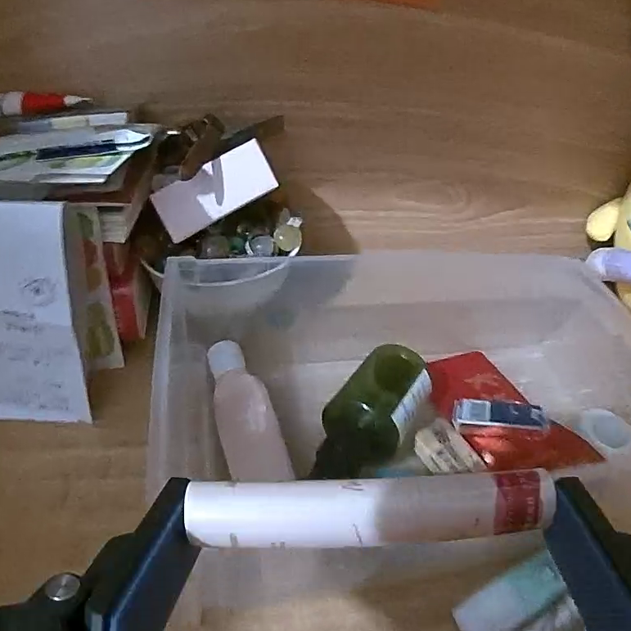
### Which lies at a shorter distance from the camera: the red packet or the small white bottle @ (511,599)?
The small white bottle sits closer.

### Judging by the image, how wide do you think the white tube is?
1.5 cm or so.

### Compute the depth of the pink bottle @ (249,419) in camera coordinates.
That's 25.1 cm.

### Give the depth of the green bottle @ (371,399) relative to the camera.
The green bottle @ (371,399) sits about 23.9 cm away.

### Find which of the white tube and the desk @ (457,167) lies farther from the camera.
The farther one is the desk.

